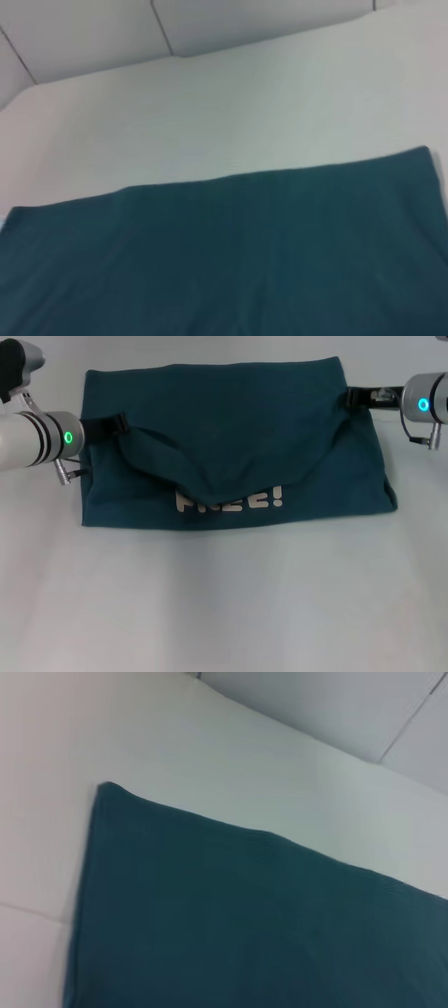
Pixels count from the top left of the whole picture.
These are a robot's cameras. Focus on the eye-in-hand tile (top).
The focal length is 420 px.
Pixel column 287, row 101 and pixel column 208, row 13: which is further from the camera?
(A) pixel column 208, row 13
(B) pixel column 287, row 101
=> A
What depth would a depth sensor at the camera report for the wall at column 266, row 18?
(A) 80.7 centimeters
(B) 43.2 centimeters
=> A
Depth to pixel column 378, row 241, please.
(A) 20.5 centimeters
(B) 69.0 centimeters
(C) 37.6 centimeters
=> C
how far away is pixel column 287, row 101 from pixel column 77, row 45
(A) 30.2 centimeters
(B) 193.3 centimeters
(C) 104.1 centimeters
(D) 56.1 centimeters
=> D
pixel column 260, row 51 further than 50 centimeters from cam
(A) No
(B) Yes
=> B
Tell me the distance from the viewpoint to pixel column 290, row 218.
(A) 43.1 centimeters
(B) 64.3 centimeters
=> A
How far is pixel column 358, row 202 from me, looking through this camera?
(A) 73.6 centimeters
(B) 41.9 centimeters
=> B
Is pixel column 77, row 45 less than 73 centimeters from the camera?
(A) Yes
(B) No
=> B
